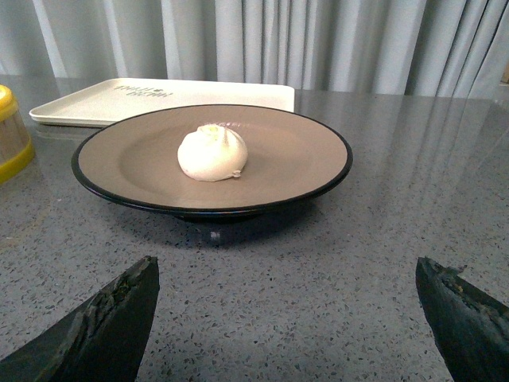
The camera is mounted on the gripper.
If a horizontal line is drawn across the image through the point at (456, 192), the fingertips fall below it.
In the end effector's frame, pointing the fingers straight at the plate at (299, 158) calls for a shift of 3.2cm to the right and 4.6cm down.
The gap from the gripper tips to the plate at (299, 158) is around 19.7cm.
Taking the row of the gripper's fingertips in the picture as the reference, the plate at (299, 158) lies above it.
